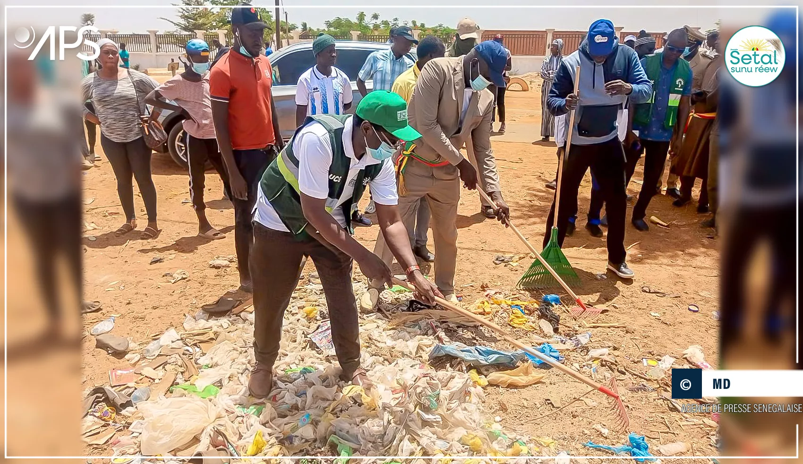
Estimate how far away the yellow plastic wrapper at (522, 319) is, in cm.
441.8
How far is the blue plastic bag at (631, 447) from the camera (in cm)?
307.2
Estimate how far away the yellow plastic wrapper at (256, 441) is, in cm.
300.2
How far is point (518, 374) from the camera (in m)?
3.639
